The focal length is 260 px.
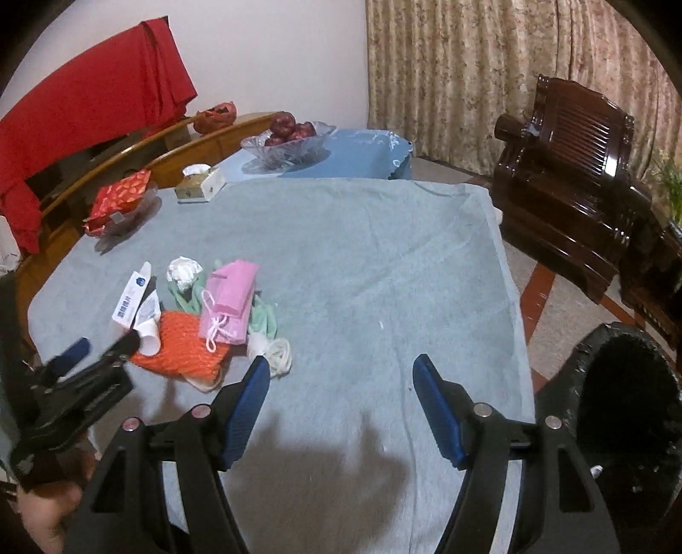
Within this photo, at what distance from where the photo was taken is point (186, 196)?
55.4 cm

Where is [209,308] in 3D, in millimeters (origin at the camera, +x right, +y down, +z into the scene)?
(-128, 17, 230)

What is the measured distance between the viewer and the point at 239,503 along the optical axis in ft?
0.496

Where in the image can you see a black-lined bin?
(626, 409)

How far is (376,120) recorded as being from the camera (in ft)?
7.063

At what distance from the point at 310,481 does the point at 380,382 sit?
10.8 centimetres

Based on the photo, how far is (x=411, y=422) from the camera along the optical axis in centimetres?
19.6

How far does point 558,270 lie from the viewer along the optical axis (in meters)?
0.969

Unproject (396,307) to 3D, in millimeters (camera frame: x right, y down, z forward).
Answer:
(60, 18, 283)

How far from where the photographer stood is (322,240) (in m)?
0.381

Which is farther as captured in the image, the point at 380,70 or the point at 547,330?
the point at 380,70

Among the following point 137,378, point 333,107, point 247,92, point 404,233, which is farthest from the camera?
point 333,107

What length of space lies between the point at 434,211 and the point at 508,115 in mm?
1035

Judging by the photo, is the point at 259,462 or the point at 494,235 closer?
the point at 259,462

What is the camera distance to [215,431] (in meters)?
0.067

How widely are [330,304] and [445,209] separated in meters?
0.266

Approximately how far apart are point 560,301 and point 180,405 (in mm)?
1298

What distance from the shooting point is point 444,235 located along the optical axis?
36.1cm

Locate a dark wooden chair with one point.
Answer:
(571, 200)
